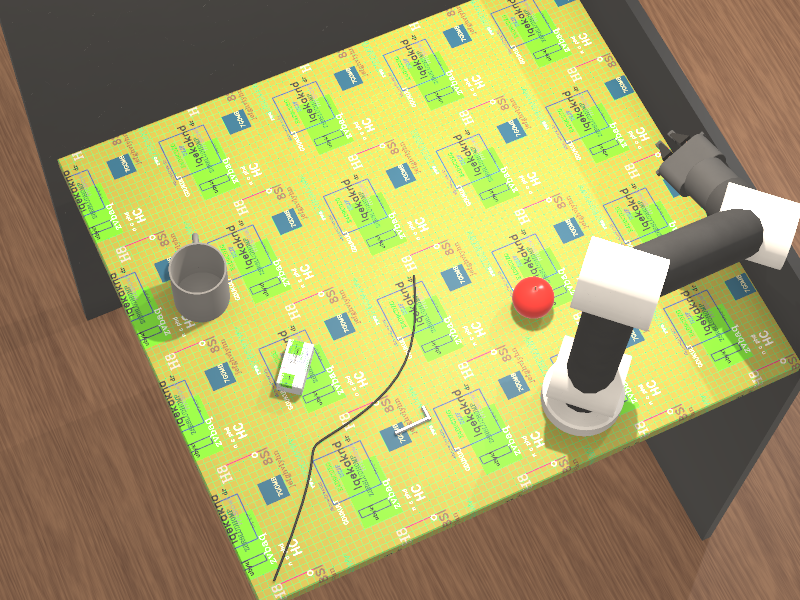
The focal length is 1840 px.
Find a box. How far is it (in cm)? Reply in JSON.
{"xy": [295, 367], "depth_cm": 292.2}
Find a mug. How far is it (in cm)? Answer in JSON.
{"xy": [199, 281], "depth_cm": 300.9}
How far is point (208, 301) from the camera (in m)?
2.92
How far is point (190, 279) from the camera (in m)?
3.01
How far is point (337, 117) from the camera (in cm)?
315.4
